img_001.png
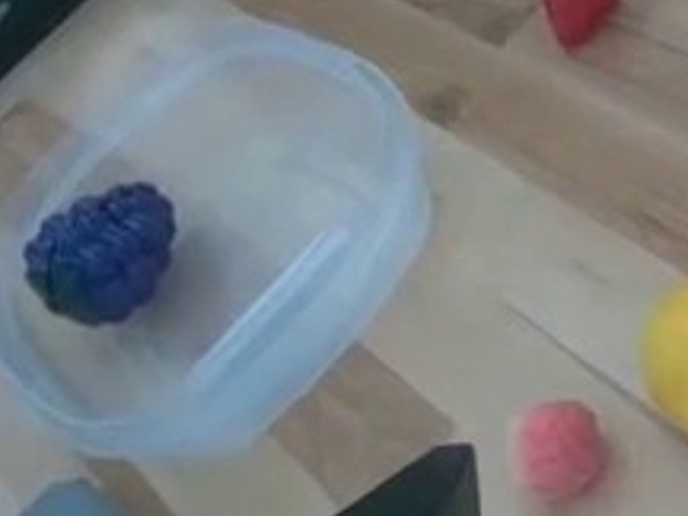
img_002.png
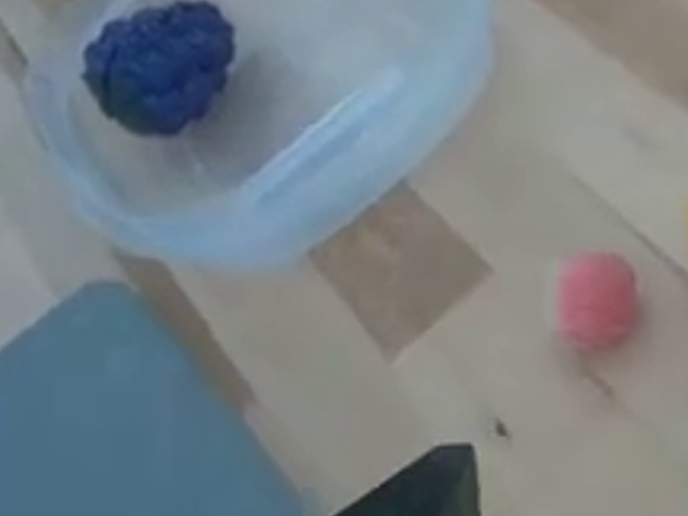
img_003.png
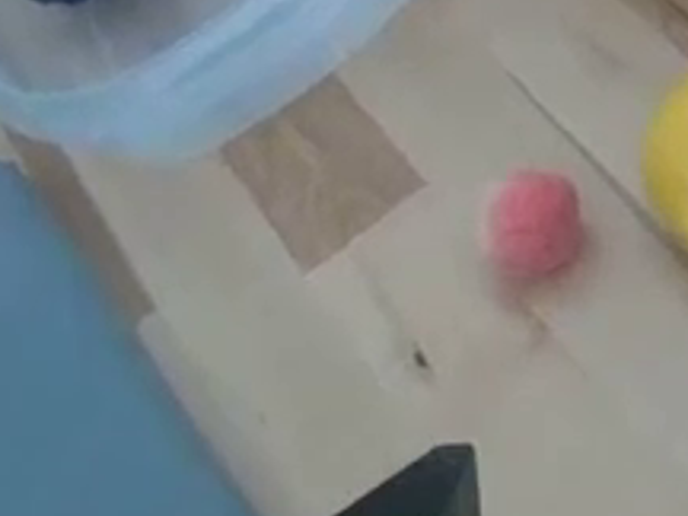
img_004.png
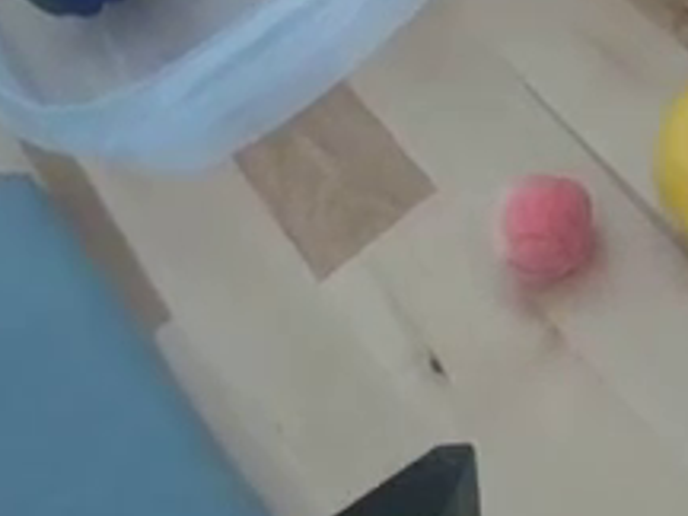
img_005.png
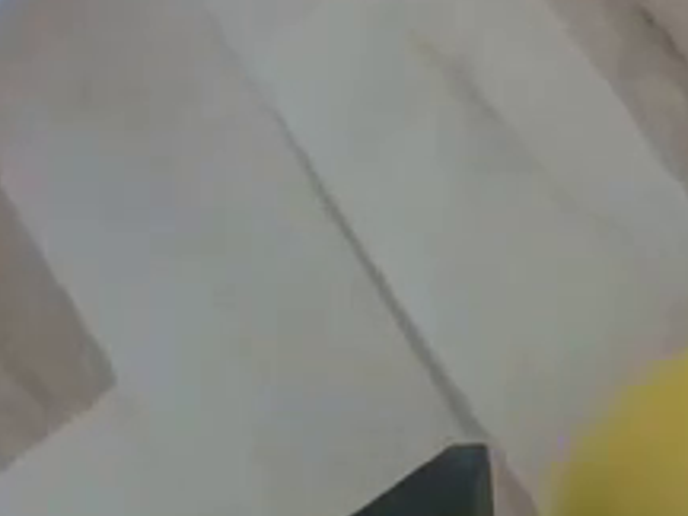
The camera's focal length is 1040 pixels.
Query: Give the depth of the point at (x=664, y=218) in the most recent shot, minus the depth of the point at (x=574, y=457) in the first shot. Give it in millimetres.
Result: -157
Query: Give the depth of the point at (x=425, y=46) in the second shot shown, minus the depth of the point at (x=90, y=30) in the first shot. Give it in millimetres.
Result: -203
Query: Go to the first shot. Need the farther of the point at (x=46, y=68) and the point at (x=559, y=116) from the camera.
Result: point at (x=46, y=68)
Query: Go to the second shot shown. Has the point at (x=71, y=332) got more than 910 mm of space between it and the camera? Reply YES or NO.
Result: NO
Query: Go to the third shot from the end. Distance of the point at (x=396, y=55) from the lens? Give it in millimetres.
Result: 357
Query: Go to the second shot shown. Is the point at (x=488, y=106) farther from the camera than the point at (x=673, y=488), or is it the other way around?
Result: point at (x=488, y=106)
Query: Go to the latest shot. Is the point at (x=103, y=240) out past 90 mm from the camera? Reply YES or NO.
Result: YES
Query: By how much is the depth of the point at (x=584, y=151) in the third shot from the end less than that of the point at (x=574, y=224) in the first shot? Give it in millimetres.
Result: 61
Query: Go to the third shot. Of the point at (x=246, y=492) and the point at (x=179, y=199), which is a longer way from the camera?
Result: point at (x=179, y=199)
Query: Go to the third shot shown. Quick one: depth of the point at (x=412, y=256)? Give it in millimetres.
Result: 316
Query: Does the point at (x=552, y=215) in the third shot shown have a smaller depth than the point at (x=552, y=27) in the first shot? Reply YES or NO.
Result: YES
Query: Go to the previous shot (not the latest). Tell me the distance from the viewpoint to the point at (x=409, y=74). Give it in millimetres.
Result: 354
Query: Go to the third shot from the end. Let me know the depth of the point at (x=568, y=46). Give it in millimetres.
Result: 329
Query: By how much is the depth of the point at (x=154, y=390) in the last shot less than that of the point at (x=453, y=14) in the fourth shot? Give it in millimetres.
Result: 189
